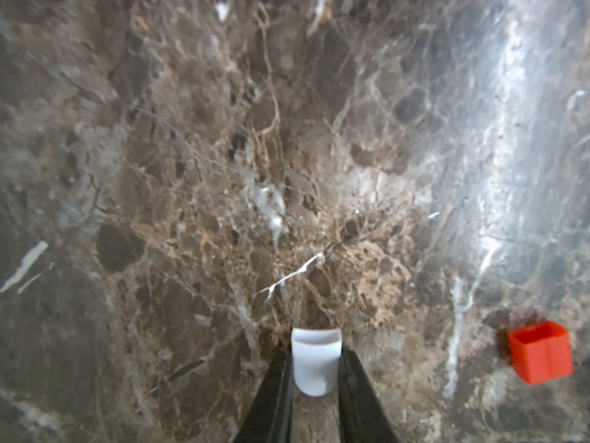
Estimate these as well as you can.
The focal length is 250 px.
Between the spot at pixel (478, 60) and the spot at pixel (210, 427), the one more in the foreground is the spot at pixel (478, 60).
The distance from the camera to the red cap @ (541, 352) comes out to 8.2 centimetres.
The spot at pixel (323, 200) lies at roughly 8.5 centimetres from the camera.
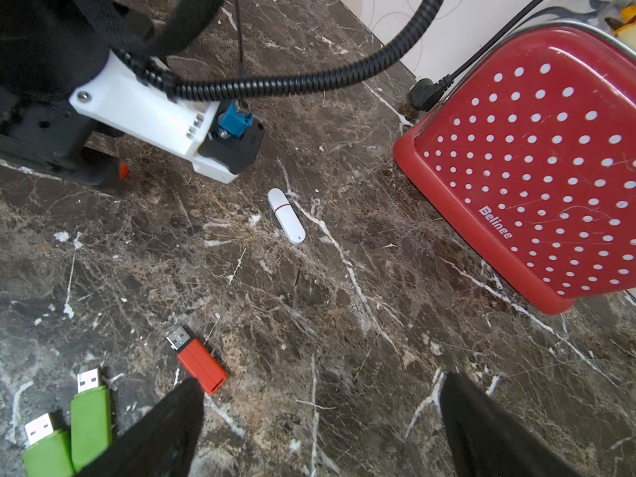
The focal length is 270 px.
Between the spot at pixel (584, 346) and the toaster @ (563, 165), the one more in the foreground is the toaster @ (563, 165).
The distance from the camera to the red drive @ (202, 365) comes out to 20.5 centimetres.
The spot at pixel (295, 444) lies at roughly 21.1 centimetres from the camera.
